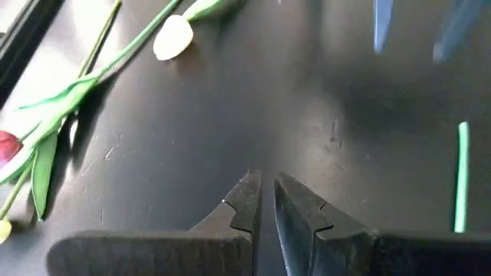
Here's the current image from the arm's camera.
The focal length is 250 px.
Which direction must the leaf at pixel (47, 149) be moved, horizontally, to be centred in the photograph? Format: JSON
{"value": "right"}
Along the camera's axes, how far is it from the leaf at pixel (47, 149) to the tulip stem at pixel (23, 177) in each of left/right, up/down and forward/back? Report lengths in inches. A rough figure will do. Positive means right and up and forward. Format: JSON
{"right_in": -1, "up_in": -1, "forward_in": 0}
